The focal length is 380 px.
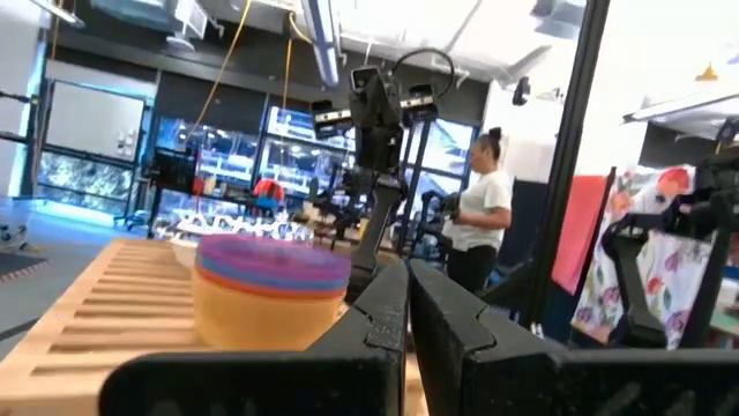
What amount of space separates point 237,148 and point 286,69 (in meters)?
1.297

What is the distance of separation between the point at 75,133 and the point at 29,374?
5592 millimetres

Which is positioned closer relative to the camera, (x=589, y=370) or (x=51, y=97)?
(x=589, y=370)

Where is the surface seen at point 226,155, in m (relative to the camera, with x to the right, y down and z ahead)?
(-1.927, -0.736, 4.916)

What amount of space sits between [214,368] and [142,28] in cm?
607.9

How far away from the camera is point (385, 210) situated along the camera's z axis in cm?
79.5

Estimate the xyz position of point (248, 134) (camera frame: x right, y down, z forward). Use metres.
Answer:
(-1.668, -1.028, 5.008)

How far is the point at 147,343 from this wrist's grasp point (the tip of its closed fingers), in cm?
21.7

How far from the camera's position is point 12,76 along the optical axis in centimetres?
412.3

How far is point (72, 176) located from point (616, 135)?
666.7 cm

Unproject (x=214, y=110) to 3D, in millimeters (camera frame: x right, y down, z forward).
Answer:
(-2105, -1336, 4929)

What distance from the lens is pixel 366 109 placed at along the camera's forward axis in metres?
0.519

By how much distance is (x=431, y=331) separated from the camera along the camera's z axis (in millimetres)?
79

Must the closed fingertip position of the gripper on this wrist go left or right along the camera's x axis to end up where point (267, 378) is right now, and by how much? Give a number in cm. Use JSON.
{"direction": "left", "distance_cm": 2.0}

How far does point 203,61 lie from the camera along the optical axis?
4.934 metres

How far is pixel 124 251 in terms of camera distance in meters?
0.429

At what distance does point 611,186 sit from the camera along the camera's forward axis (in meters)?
3.829

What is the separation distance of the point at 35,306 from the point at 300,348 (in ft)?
9.192

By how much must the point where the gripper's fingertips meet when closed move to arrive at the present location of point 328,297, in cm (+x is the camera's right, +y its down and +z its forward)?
(-4.2, 4.3, 15.8)

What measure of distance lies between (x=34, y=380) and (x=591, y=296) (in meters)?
4.298

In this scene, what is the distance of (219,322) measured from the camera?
25.0cm

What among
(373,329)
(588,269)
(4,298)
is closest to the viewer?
(373,329)

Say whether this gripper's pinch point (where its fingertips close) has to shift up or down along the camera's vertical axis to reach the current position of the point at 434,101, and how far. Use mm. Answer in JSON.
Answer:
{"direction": "up", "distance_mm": 185}

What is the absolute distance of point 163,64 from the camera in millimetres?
4824

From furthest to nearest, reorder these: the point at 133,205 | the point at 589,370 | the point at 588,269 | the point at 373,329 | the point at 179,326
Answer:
the point at 133,205 > the point at 588,269 > the point at 179,326 > the point at 373,329 > the point at 589,370

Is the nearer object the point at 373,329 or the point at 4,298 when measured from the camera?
the point at 373,329

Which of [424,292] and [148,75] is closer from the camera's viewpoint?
[424,292]
